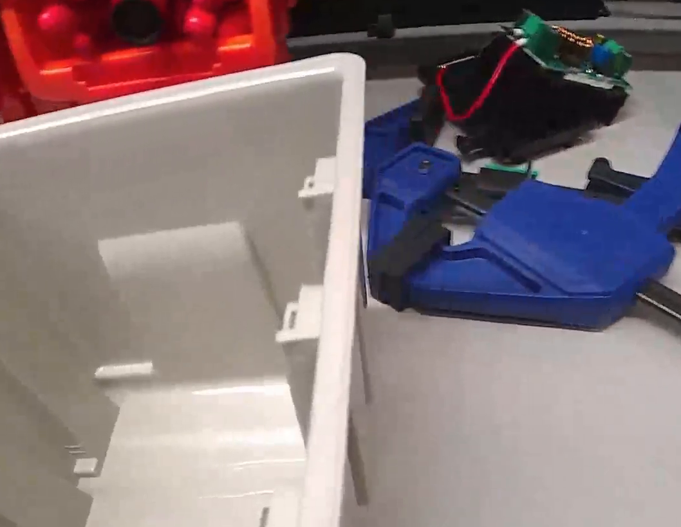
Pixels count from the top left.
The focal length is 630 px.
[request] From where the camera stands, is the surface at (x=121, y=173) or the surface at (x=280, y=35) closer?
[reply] surface at (x=121, y=173)
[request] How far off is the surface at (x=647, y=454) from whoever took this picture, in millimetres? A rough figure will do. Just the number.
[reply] 228
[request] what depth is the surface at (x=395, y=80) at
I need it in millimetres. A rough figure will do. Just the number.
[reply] 443
